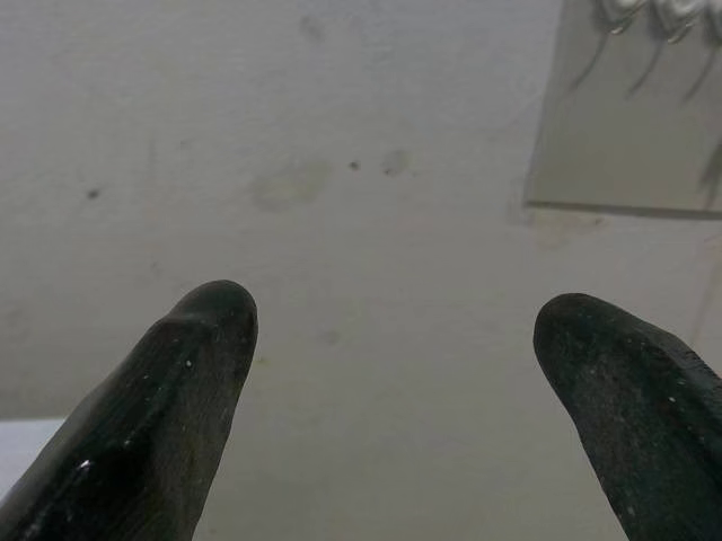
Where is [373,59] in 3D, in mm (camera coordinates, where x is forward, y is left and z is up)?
(419, -7, 195)

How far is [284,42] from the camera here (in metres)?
0.408

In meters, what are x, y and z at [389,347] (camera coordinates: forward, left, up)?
(0.519, -0.026, -0.086)

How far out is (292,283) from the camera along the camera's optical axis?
1.581ft

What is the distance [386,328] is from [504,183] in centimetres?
19.9

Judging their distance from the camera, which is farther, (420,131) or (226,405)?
(420,131)

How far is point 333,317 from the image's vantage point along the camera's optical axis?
0.499 m

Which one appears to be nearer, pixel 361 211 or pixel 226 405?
pixel 226 405

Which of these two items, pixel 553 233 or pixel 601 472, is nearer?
pixel 601 472

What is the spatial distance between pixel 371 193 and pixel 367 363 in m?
0.193

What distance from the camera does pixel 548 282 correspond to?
0.514m

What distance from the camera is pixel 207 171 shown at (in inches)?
17.24

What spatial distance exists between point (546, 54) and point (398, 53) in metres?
0.140

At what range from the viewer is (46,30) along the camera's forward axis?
0.387 metres

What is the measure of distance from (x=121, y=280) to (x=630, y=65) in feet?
1.780

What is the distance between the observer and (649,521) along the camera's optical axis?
69mm

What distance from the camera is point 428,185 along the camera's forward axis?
0.463 metres

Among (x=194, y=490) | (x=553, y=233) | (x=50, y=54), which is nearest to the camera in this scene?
(x=194, y=490)

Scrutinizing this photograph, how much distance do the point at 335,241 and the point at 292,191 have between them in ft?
0.219

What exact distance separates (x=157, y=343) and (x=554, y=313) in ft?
0.247

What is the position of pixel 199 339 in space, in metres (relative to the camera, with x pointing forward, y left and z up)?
(0.074, 0.027, -0.011)

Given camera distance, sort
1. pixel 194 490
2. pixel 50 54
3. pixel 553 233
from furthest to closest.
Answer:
pixel 553 233 > pixel 50 54 > pixel 194 490

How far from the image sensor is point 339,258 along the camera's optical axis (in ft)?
1.571
